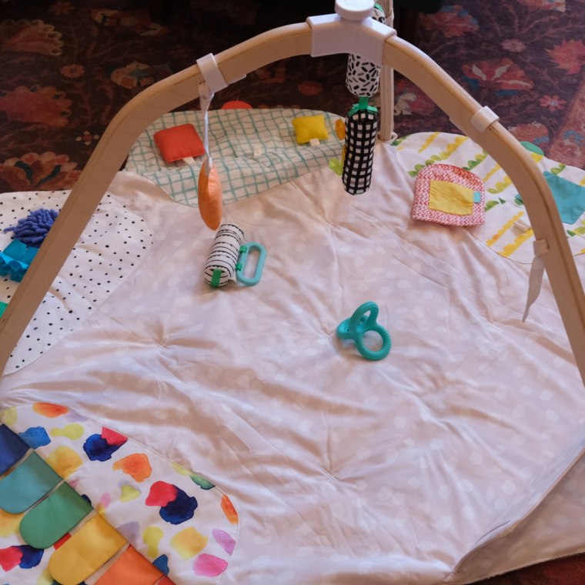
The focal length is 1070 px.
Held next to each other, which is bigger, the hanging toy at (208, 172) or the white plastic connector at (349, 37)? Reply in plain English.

It's the hanging toy.

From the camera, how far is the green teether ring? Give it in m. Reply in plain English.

Looks like 1.68 m.

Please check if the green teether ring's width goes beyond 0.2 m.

no

